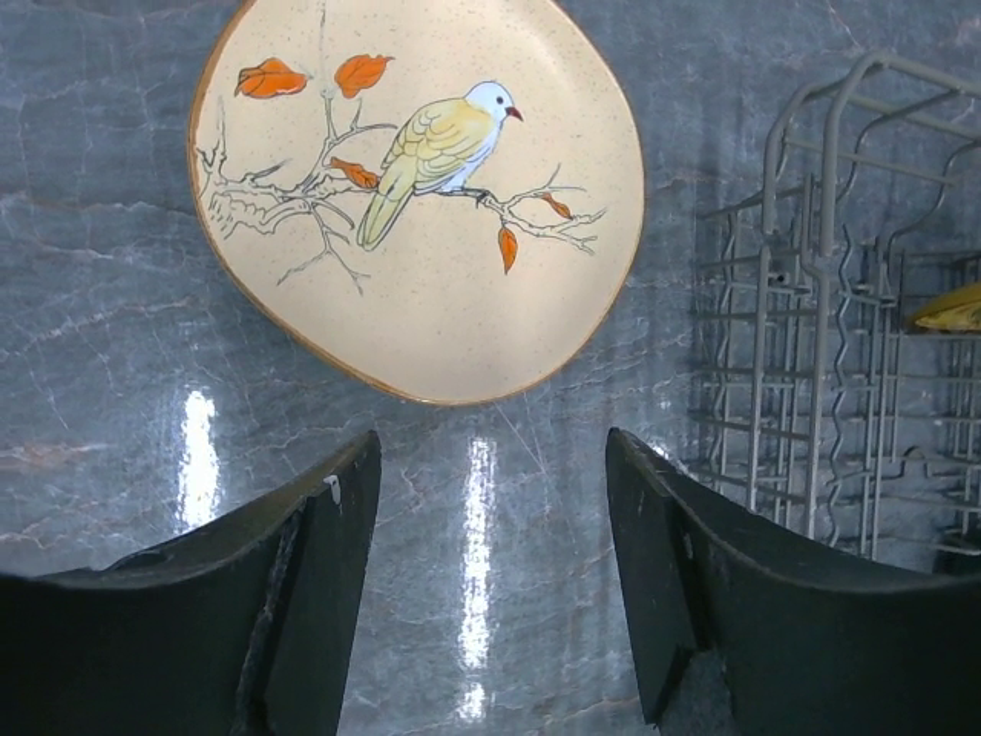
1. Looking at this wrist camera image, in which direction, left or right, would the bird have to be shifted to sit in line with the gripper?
Right
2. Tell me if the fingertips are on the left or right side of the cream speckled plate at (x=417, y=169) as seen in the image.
Right
